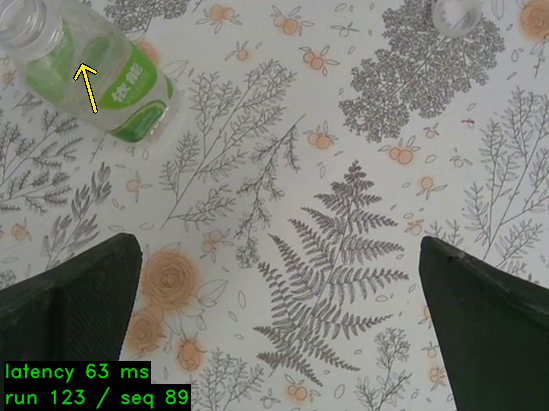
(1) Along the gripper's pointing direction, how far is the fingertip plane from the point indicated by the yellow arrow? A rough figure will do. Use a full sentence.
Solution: The forward offset of the point indicated by the yellow arrow from the gripper's fingertips along the gripper's pointing direction is 5 inches.
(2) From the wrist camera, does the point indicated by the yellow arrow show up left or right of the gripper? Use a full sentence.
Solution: To center on the point indicated by the yellow arrow, the arm must translate left.
